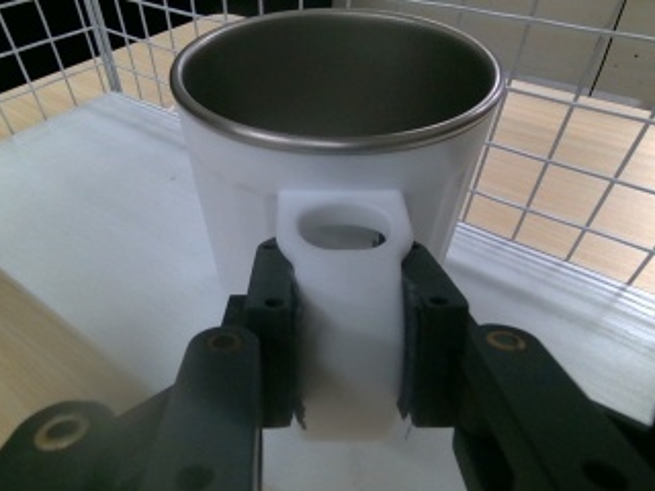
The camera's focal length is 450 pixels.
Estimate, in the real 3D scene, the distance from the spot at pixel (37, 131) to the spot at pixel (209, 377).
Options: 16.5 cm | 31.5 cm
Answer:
31.5 cm
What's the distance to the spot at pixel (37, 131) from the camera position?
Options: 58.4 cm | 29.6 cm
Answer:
29.6 cm
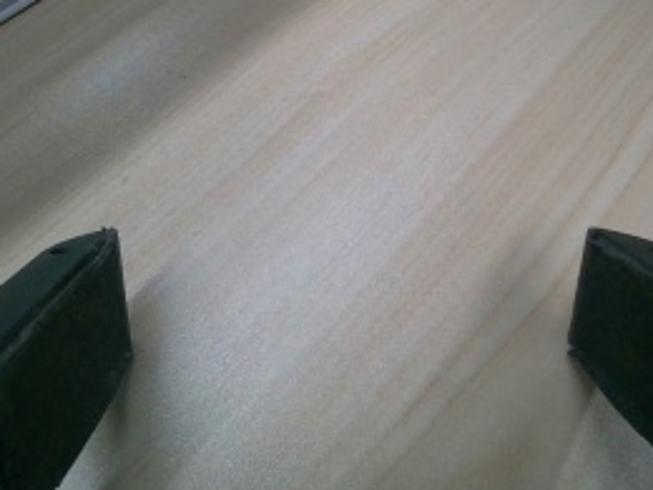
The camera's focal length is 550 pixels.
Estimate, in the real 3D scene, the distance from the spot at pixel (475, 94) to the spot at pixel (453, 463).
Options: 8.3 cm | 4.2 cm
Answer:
8.3 cm
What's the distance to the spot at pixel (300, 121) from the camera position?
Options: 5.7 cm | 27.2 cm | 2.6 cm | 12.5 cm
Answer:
12.5 cm
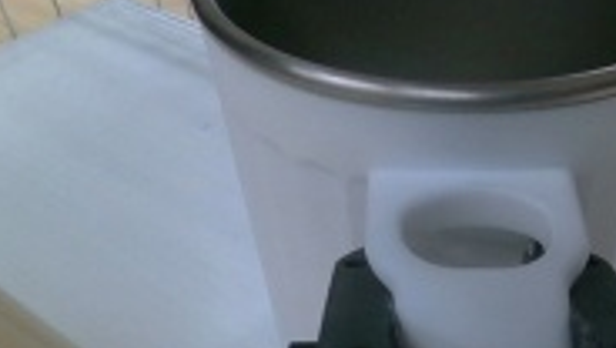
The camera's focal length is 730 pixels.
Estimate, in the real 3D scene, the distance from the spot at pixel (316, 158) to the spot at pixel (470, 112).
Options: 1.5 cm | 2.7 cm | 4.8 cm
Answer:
2.7 cm
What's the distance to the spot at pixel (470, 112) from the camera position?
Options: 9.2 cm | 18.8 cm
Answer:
9.2 cm
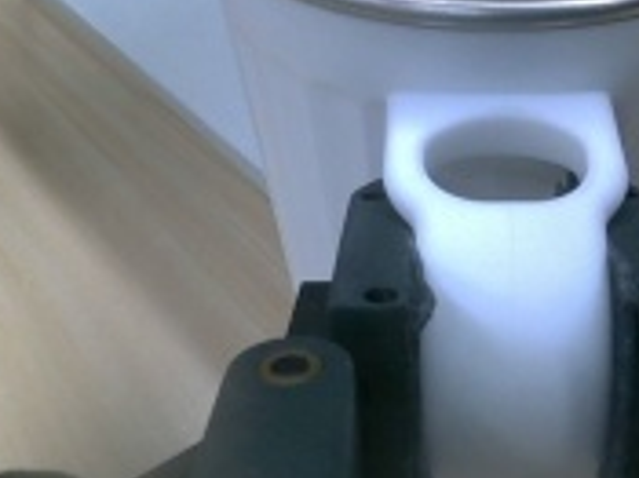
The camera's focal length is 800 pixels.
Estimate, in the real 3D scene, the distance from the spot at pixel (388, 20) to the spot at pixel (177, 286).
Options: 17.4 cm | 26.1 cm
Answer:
17.4 cm
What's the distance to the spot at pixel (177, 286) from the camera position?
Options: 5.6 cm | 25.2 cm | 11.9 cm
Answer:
25.2 cm
